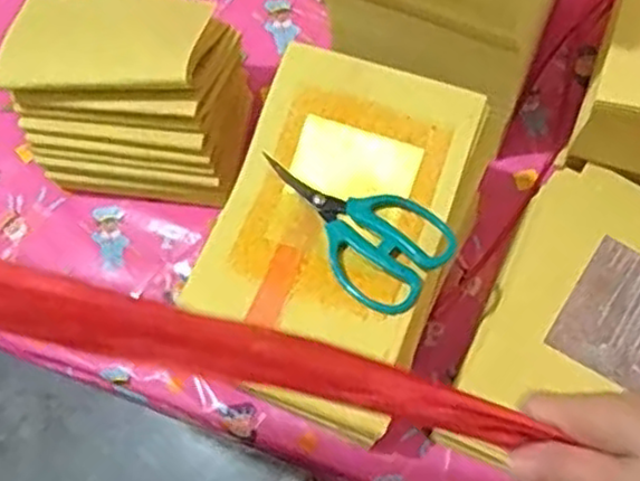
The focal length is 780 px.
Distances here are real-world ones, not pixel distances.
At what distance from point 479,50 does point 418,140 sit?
0.080m

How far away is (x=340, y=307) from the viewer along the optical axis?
1.807 feet

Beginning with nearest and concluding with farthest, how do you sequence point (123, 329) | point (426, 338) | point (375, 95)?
1. point (123, 329)
2. point (375, 95)
3. point (426, 338)

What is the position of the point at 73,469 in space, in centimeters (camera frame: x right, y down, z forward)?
(-42.9, 40.0, 136.7)

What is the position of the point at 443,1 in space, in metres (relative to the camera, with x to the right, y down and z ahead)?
(0.088, -0.166, 0.563)

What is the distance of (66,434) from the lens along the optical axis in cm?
138.4

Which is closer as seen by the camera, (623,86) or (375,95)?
(623,86)

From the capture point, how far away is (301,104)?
1.957 ft

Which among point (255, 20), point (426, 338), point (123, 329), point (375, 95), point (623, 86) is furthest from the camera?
point (255, 20)

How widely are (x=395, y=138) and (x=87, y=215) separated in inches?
12.02

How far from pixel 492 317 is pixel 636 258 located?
12.2 centimetres

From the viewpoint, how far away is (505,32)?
558 millimetres

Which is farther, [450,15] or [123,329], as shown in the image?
[450,15]

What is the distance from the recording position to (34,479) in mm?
1369

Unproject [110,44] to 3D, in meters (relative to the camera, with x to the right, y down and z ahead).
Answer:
(-0.154, -0.143, 0.610)

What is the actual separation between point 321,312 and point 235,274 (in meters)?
0.067

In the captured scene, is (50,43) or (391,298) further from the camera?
(50,43)

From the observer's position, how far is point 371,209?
574 mm

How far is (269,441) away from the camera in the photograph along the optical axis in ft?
2.129

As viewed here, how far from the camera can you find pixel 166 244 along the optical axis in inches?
27.90

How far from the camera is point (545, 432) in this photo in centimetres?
34.4

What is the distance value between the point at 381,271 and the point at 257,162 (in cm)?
12.4
